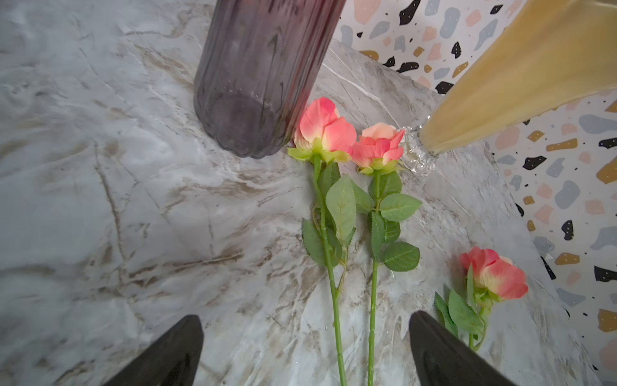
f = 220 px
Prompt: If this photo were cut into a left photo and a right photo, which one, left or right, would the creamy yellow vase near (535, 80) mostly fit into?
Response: right

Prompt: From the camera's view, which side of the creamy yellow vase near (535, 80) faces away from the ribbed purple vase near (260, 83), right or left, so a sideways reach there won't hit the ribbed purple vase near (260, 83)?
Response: right

